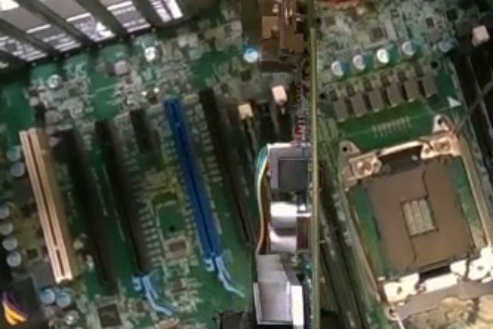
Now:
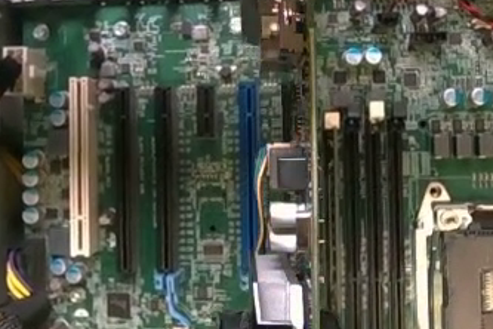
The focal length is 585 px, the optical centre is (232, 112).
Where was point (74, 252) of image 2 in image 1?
[59, 278]
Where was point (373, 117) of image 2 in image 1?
[279, 100]
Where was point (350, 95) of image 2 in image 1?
[256, 87]
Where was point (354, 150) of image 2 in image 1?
[272, 131]
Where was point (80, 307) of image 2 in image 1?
[76, 327]
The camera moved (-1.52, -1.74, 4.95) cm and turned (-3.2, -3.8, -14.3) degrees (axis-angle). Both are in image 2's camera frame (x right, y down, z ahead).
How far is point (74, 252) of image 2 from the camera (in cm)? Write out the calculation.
In image 1: (59, 278)
Lens distortion: small
Without the rotation = (59, 278) rotated by (3.2, 3.8, 14.3) degrees = (72, 199)
Parallax in y = 199 - 252 = -53 px
Pixels from centre = 199 - 112 = 87 px
Depth = (focal length * move down - pixels from centre * move ahead) / parallax = (585 * (-1.74) - 87 * 4.95) / (-53) = (-1017.9 - 430.65) / (-53) = -1448.55 / (-53) = 27.3 cm
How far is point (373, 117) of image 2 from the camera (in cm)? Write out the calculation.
In image 1: (279, 100)
Lens distortion: small
Without the rotation = (279, 100) rotated by (3.2, 3.8, 14.3) degrees = (324, 84)
Parallax in x = 324 - 373 = -49 px
Pixels from centre = 324 - 232 = 92 px
Depth = (focal length * move right - pixels from centre * move ahead) / parallax = (585 * (-1.52) - 92 * 4.95) / (-49) = (-889.2 - 455.4) / (-49) = -1344.6 / (-49) = 27.4 cm
